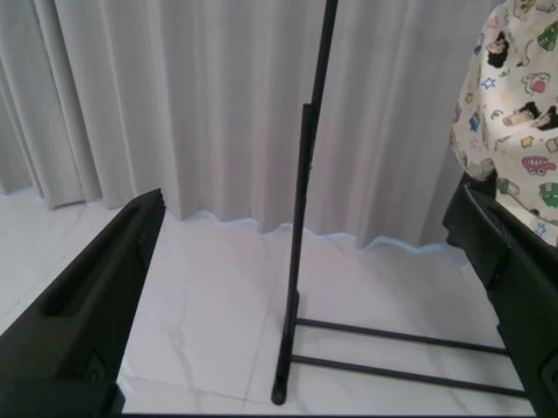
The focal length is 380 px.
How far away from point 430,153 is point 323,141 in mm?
398

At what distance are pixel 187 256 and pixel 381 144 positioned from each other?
86.0cm

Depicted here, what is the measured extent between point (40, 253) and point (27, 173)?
500 mm

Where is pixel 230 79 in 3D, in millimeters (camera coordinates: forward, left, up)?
(1349, 170, 460)

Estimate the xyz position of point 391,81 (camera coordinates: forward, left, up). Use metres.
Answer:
(1.290, -0.384, 0.433)

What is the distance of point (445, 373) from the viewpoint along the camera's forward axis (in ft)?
3.694

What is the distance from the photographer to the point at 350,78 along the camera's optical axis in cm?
130.4

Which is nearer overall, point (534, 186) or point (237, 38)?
point (534, 186)

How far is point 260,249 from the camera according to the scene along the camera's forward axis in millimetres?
1564

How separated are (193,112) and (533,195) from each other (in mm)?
1146

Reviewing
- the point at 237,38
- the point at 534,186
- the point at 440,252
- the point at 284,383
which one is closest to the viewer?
the point at 534,186

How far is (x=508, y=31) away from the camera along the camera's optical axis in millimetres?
747

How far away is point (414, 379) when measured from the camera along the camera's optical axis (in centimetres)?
109.8

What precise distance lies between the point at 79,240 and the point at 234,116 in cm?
79.8

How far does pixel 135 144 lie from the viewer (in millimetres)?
1508

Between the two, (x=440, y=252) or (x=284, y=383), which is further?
(x=440, y=252)

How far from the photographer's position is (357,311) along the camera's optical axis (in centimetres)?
131.7

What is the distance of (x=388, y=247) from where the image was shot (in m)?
1.613

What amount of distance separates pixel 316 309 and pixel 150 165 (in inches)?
35.07

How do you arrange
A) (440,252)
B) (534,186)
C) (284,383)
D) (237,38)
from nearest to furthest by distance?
(534,186) < (284,383) < (237,38) < (440,252)

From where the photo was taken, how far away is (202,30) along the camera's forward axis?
1.278 m

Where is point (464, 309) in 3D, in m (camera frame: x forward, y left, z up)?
(1.349, -0.668, -0.363)

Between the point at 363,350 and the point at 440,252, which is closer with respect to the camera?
the point at 363,350
